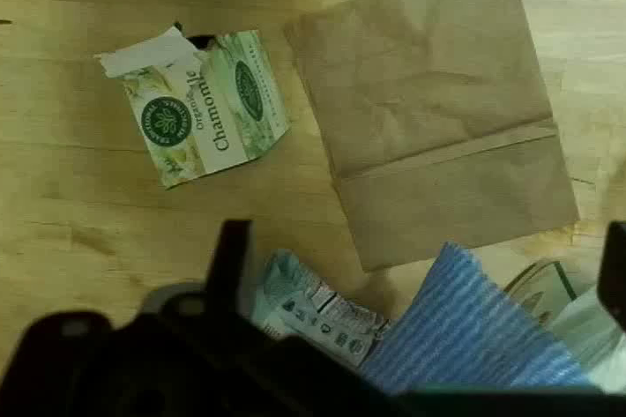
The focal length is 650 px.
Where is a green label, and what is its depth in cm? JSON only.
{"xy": [163, 112], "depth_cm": 39.8}
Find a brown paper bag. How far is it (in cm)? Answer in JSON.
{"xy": [414, 55], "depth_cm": 47.5}
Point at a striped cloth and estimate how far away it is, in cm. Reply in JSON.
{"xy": [465, 341], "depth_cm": 31.7}
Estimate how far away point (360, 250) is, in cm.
51.6
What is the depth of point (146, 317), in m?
0.119
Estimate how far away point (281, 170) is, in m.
0.511
